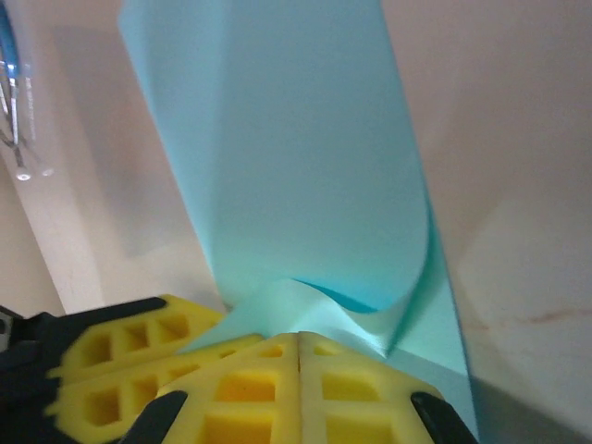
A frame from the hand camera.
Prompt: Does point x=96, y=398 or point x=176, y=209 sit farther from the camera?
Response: Point x=176, y=209 is farther.

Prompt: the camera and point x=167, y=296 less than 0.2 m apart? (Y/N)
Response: Y

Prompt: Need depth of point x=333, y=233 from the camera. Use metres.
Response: Depth: 0.092 m.

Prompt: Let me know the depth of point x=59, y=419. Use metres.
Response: It's roughly 0.101 m from the lens.

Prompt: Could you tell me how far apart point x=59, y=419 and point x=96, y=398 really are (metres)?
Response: It's about 0.010 m.

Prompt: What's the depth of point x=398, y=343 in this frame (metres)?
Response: That's 0.088 m.

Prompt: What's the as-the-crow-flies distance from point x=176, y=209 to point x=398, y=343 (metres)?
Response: My estimate is 0.107 m.

